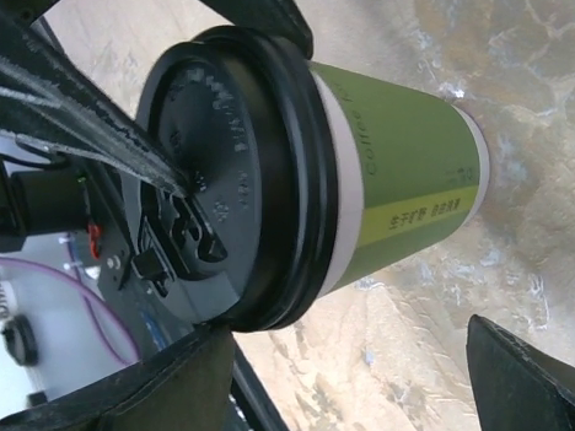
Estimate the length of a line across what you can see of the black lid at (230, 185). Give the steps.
True size ≈ 7.7 cm
Endpoints: (230, 27), (230, 324)
Size in the image = 324 - 27 = 297 px
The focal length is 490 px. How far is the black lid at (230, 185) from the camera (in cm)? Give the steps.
Depth = focal length * true size / size in the image = 490 * 7.7 / 297 = 12.7 cm
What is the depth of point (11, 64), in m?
0.11
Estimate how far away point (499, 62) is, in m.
0.19
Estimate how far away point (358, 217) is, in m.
0.12
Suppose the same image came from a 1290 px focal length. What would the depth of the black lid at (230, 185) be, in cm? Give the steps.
Depth = focal length * true size / size in the image = 1290 * 7.7 / 297 = 33.4 cm
